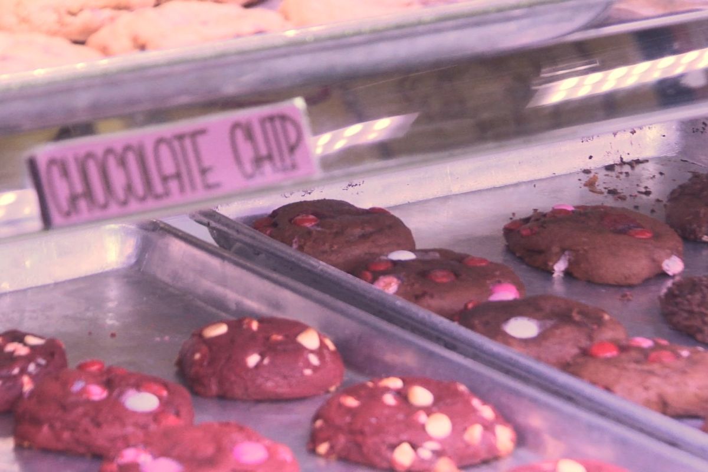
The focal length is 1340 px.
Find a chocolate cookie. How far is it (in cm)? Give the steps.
Position in the image: (596, 244)
Edge pixels: (504, 234), (682, 252)
Apparent size = √((682 − 504)² + (252 − 234)²) = 179 px
Physical size ≈ 11.7 cm
Distance from the camera = focal length × physical size / apparent size = 1340 × 11.7 / 179 = 87.6 cm
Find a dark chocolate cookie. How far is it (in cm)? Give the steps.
Position in the image: (97, 410)
Edge pixels: (15, 419), (190, 398)
Apparent size = √((190 − 15)² + (419 − 398)²) = 176 px
Physical size ≈ 8.6 cm
Distance from the camera = focal length × physical size / apparent size = 1340 × 8.6 / 176 = 65.5 cm
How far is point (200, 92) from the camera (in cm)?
46.8
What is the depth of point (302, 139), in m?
0.501
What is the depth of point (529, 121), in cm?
53.5
